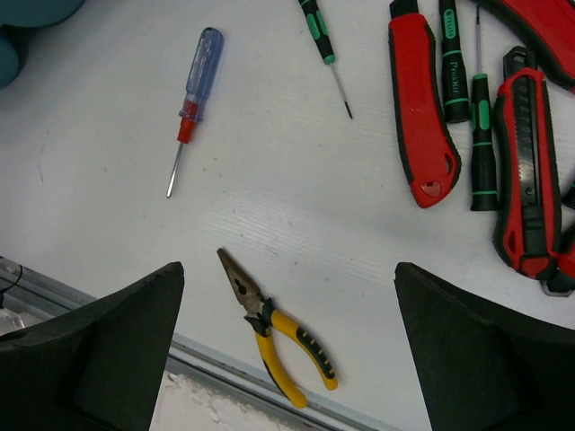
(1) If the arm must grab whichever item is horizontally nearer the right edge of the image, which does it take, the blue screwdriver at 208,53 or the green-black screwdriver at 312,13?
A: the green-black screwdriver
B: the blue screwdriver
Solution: A: the green-black screwdriver
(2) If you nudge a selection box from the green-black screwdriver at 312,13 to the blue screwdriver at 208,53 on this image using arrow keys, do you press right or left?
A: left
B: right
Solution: A: left
